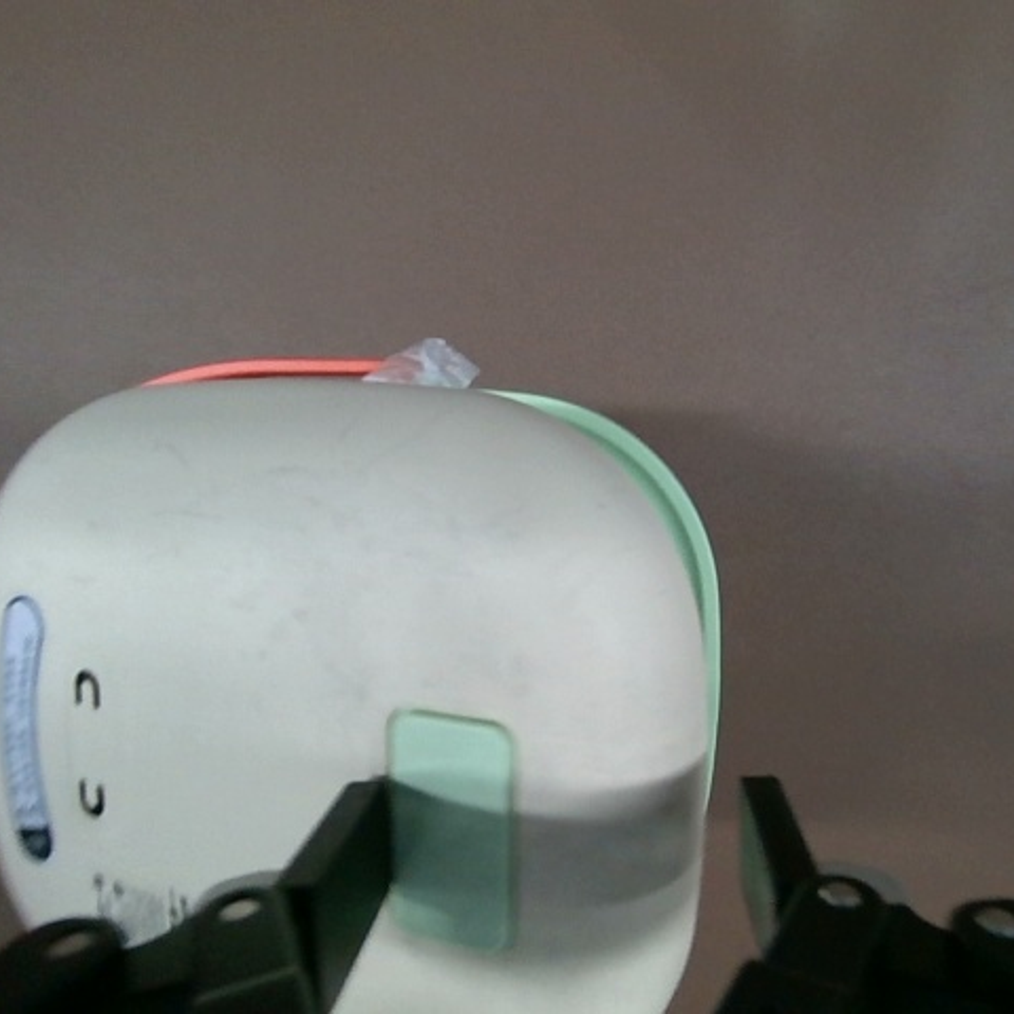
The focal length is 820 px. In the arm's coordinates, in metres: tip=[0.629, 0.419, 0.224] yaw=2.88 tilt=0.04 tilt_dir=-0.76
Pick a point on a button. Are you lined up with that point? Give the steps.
Button: at (451, 827)
Spot straight below the gripper: (573, 787)
Gap right in the image ≈ -0.020 m
Gap up in the image ≈ 0.000 m
Image right, in the arm's axes = (cos(yaw), sin(yaw)) = (cos(2.88), sin(2.88)) = (-0.966, 0.259)
Image up, in the arm's axes = (-sin(yaw), cos(yaw)) = (-0.259, -0.966)
Move = gap right · image right + gap up · image up = -0.020 · (-0.966, 0.259) + 0.000 · (-0.259, -0.966) = (0.019, -0.005) m
New position = tip + move = (0.629, 0.419) + (0.019, -0.005) = (0.648, 0.414) m
Length of the move = √(0.019² + (-0.005)²) = 0.01965 m
Lined up (within 0.02 m)? 0.01965 < 0.02, so yes
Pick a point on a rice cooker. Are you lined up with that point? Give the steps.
Rice cooker: at (343, 677)
Spot straight below the gripper: (573, 787)
Gap right in the image ≈ -0.039 m
Gap up in the image ≈ 0.026 m
Image right, in the arm's axes = (cos(yaw), sin(yaw)) = (cos(2.88), sin(2.88)) = (-0.966, 0.259)
Image up, in the arm's axes = (-sin(yaw), cos(yaw)) = (-0.259, -0.966)
Move = gap right · image right + gap up · image up = -0.039 · (-0.966, 0.259) + 0.026 · (-0.259, -0.966) = (0.031, -0.035) m
New position = tip + move = (0.629, 0.419) + (0.031, -0.035) = (0.660, 0.384) m
Length of the move = √(0.031² + (-0.035)²) = 0.047 m
Lined up (within 0.02 m)? 0.047 ≥ 0.02, so no
